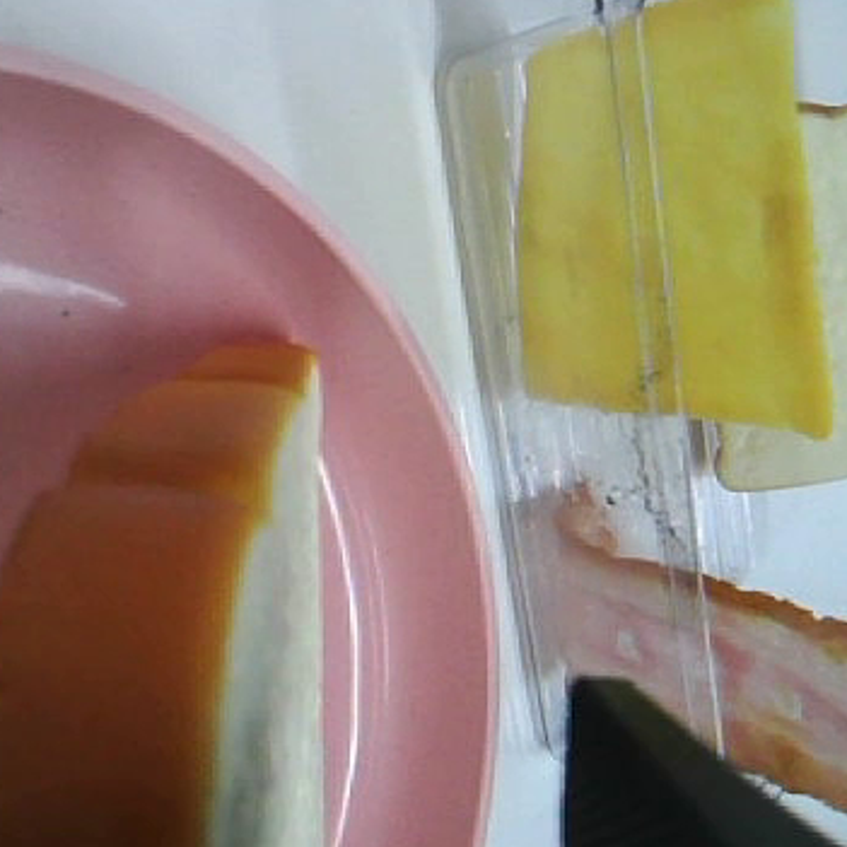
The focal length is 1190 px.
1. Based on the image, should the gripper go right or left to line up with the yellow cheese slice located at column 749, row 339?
right
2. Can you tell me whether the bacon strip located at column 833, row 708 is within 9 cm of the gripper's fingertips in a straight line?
no
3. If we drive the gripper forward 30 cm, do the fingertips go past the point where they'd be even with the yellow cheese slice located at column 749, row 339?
yes
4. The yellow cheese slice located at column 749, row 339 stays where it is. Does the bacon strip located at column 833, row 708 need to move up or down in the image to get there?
up
